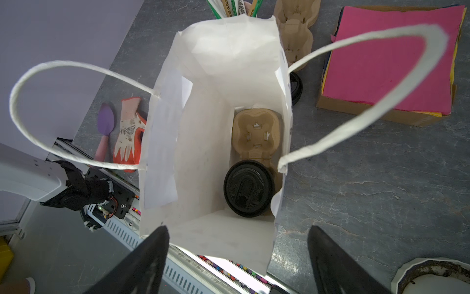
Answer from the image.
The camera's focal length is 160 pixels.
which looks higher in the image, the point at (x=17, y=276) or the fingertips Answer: the fingertips
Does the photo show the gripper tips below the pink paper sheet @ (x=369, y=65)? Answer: yes
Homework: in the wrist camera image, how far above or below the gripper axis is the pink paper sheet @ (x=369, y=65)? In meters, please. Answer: 0.069 m up
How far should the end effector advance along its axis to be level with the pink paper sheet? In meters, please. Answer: 0.306 m
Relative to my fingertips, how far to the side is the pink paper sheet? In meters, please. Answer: 0.269 m right
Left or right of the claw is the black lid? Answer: right
